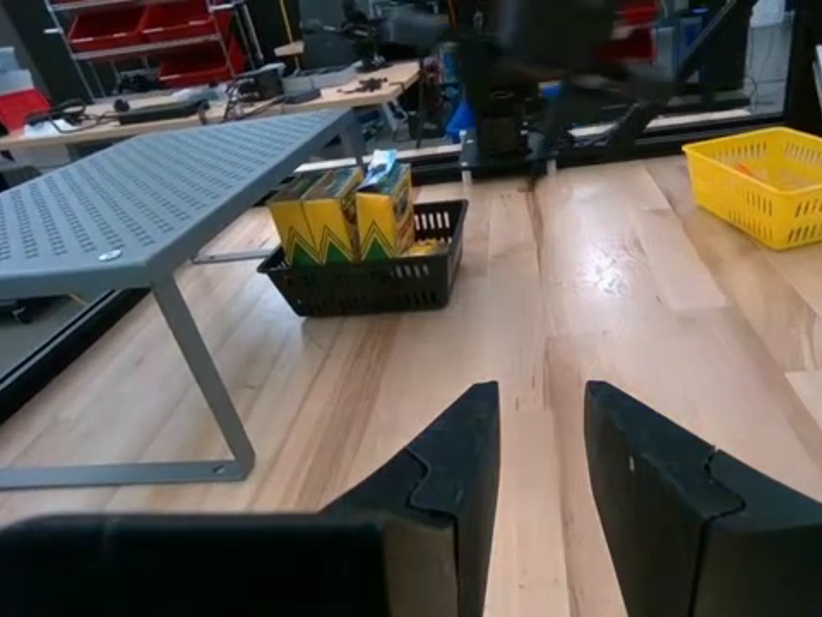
Relative to the gripper, where exactly is the yellow tray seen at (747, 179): left/right, above/below, ahead/behind? A rough figure will do.
=> 20 centimetres to the right / 0 centimetres up / 37 centimetres forward
Am I, at my fingertips, closer than 20 centimetres to the yellow-and-green crayon box seen at (312, 208)?
=> no
